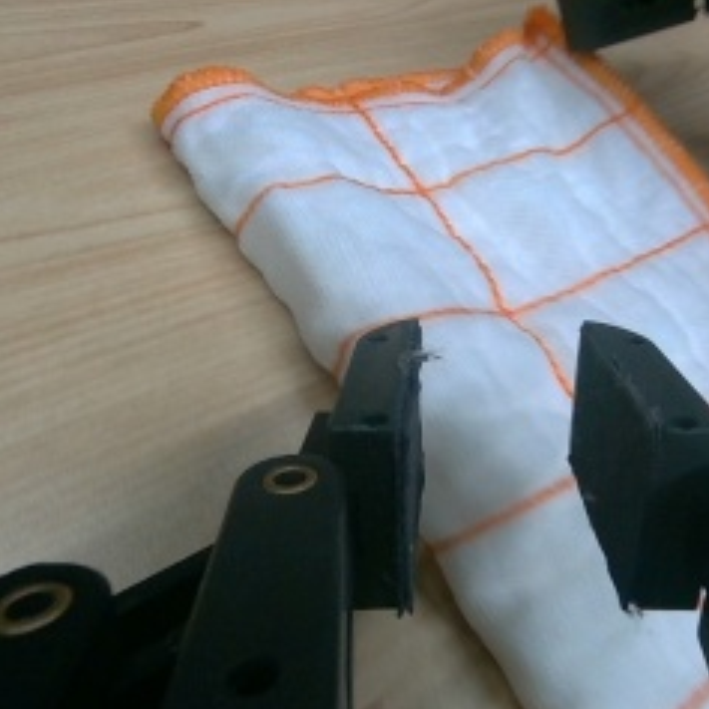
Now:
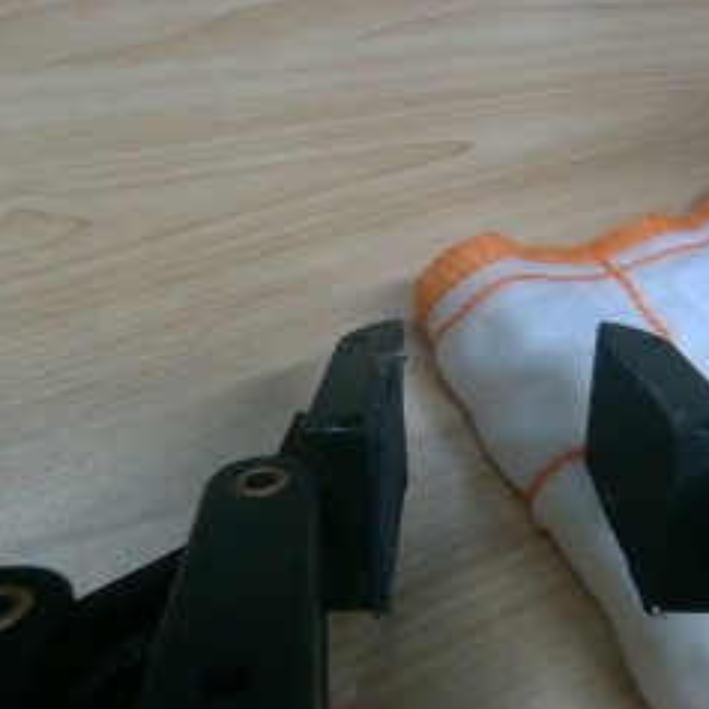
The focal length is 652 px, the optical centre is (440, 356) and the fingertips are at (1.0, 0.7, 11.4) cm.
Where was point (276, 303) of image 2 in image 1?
[15, 128]
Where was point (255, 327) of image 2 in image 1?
out of view
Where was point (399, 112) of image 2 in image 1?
out of view
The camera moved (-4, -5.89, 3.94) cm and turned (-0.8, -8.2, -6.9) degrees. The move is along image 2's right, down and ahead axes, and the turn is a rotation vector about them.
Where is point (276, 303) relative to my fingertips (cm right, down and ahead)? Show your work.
Same point in image 1: (15, 128)
Lens distortion: small
Without the rotation = (15, 128) rotated by (0.8, 8.2, 6.9) degrees = (163, 94)
Parallax in y = 94 - 303 = -209 px
Pixels from centre = 94 - 356 = -262 px
Depth = (focal length * move down - pixels from centre * move ahead) / parallax = (652 * (-5.89) - (-262) * 3.94) / (-209) = (-3840.28 - (-1032.28)) / (-209) = -2808 / (-209) = 13.4 cm
Right of the camera = (x - centre x) * depth / focal length = (276 - 440) * 13.4 / 652 = -3.4 cm
Down from the camera = (y - centre y) * depth / focal length = (303 - 356) * 13.4 / 652 = -1.1 cm
From the fingertips = (right, down, depth) - fingertips = (-3.4, -1.1, 13.4) - (1.0, 0.7, 11.4) = (-4.4, -1.8, 2.0) cm
Between the fingers? no
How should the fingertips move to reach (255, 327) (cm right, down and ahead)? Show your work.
Same point in image 1: out of view, so can't triangulate
Depth ≈ 12.8 cm
Right of the camera = (x - centre x) * depth / focal length = (255 - 440) * 12.8 / 652 = -3.6 cm
Down from the camera = (y - centre y) * depth / focal length = (327 - 356) * 12.8 / 652 = -0.6 cm
From the fingertips = (right, down, depth) - fingertips = (-3.6, -0.6, 12.8) - (1.0, 0.7, 11.4) = (-4.6, -1.3, 1.4) cm
Between the fingers? no
